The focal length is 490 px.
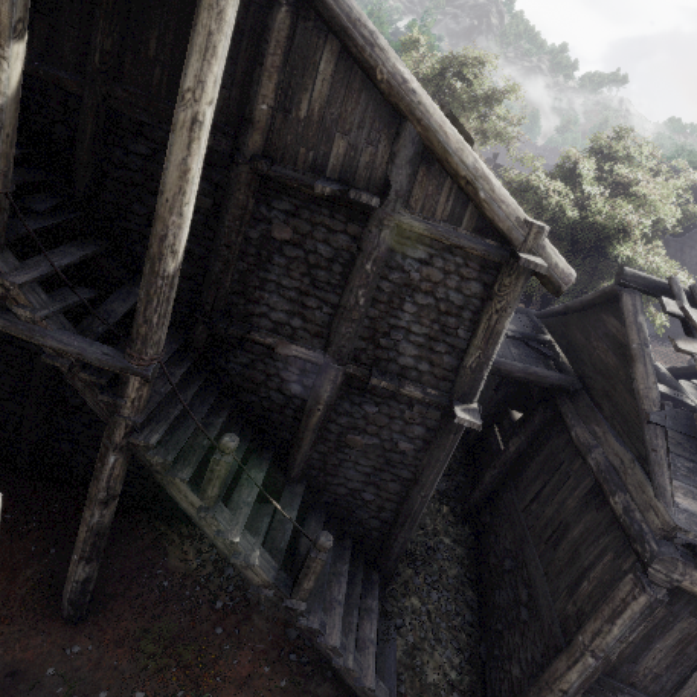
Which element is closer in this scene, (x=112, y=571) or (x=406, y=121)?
(x=406, y=121)

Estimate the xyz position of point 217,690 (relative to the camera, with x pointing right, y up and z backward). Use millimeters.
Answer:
(-2168, -5610, -8940)

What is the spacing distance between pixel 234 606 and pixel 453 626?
467 cm

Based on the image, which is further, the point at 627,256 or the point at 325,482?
the point at 627,256

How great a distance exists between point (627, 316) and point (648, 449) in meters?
2.89

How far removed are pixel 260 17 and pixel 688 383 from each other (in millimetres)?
16159

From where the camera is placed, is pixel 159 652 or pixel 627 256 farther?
pixel 627 256

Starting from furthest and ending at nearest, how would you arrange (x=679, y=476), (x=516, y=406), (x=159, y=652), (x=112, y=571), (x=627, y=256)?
(x=627, y=256) > (x=516, y=406) > (x=112, y=571) > (x=159, y=652) > (x=679, y=476)

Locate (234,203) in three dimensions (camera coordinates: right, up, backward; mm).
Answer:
(-1872, 2414, -7848)

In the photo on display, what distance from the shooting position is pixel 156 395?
25.3ft

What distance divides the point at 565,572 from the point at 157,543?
7.83m

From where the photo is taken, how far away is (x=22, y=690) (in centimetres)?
805

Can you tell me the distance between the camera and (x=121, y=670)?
28.5 feet

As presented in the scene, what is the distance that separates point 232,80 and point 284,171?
5.11 ft

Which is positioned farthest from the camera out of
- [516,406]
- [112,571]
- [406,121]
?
[516,406]

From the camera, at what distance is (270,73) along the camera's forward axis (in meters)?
6.96

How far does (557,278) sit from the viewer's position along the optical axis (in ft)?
25.9

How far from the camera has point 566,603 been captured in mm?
9002

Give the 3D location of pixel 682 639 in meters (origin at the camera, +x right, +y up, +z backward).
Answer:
(5.31, -4.55, -8.15)

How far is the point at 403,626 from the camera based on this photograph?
35.1 ft

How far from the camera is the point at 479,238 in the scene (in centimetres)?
781

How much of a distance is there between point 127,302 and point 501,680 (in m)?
9.68

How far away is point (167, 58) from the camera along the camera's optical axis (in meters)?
7.07
